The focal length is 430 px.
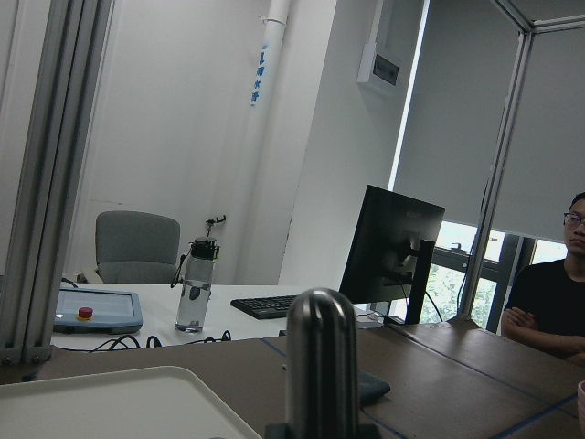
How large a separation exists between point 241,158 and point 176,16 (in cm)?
91.6

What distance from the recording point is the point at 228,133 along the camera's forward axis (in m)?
2.90

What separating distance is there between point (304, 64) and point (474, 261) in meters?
1.68

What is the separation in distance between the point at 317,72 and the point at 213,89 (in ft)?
2.41

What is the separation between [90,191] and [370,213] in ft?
6.17

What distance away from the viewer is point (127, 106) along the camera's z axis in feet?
8.02

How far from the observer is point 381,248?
3.831 ft

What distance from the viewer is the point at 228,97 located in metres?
2.85

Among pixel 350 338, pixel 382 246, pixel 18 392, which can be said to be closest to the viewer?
pixel 350 338

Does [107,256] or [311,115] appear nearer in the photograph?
[107,256]

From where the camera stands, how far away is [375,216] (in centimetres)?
111.3

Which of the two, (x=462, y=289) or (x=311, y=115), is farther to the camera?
(x=311, y=115)

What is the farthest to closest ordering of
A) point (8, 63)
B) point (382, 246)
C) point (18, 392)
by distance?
point (8, 63)
point (382, 246)
point (18, 392)

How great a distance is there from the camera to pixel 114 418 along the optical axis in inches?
18.46

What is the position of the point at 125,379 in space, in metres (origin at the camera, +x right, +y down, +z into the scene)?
(-0.217, 0.204, 0.551)

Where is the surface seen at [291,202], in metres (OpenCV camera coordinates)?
(-0.011, -0.114, 2.485)

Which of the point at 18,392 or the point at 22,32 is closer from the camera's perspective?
the point at 18,392

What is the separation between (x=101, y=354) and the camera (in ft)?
2.01

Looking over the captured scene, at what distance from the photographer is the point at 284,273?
2518mm

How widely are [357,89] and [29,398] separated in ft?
8.13

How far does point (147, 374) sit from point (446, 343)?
2.478 feet

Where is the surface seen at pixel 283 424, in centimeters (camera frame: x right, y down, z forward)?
(-0.3, 6.0, 12.6)

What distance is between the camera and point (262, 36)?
9.555 ft
